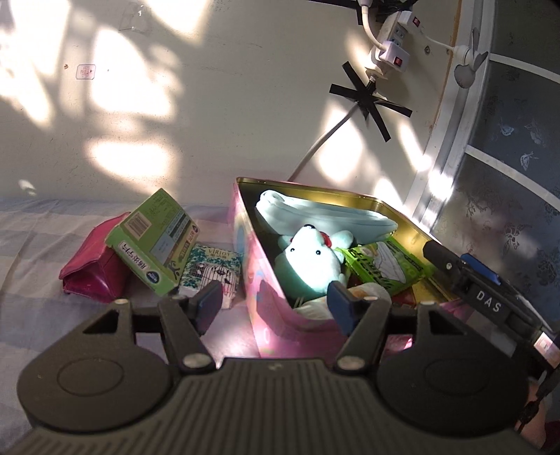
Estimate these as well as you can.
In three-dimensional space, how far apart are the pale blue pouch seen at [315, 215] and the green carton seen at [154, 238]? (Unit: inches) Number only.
7.6
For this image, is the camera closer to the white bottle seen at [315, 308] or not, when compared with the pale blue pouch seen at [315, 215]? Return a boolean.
true
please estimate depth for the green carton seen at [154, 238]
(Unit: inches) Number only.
9.2
